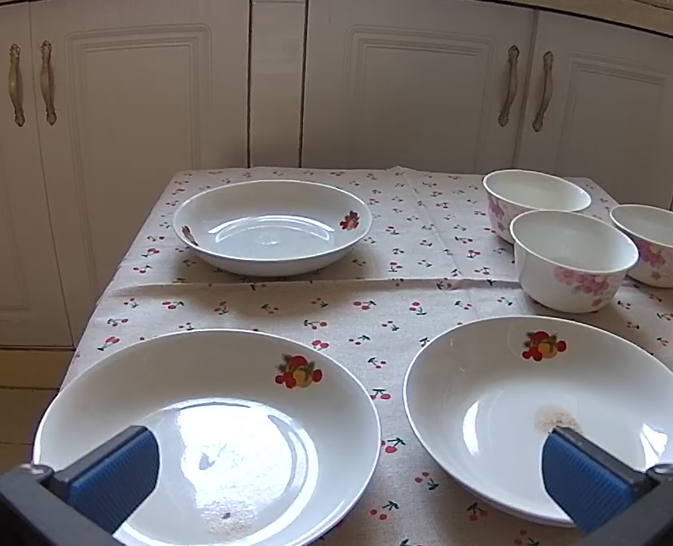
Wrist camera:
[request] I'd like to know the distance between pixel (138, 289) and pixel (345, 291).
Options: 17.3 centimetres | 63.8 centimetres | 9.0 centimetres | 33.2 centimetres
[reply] 17.3 centimetres
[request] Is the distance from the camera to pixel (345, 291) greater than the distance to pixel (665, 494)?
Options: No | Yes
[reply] Yes
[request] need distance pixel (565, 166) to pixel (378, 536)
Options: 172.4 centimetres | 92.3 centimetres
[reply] 92.3 centimetres
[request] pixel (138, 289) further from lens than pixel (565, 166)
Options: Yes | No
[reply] No
